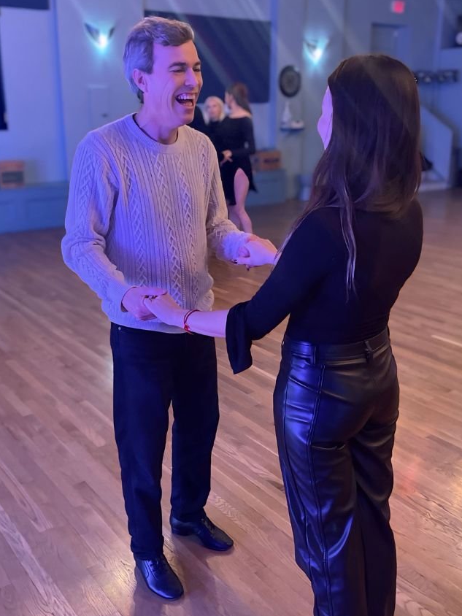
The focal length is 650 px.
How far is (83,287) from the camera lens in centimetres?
519

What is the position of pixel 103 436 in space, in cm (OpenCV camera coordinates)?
(-57, 57, 288)

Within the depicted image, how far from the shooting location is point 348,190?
1.19 metres

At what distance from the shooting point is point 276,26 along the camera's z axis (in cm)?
918

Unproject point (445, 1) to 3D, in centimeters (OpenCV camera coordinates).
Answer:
(379, -543, 1122)

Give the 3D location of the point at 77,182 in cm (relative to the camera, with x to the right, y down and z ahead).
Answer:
(-39, -32, 163)

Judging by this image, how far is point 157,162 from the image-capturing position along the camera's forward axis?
171cm

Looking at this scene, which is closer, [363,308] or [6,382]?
[363,308]

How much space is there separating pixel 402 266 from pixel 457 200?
9319mm

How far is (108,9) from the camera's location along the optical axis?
777 cm

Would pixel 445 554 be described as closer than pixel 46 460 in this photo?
Yes

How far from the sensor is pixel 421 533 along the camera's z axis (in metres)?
2.26

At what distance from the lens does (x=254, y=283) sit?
17.2 ft

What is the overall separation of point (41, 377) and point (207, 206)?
77.5 inches

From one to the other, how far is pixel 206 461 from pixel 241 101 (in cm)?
424

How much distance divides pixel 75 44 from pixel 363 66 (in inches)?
288

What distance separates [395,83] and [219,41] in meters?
8.25

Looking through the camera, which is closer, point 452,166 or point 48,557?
point 48,557

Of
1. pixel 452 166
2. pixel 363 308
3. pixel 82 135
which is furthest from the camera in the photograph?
pixel 452 166

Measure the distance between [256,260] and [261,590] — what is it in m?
1.02

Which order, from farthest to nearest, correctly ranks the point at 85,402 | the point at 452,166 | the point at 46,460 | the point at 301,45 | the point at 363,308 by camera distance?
the point at 452,166 > the point at 301,45 > the point at 85,402 > the point at 46,460 > the point at 363,308

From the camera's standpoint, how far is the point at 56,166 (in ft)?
26.2

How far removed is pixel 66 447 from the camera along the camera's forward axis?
279 cm
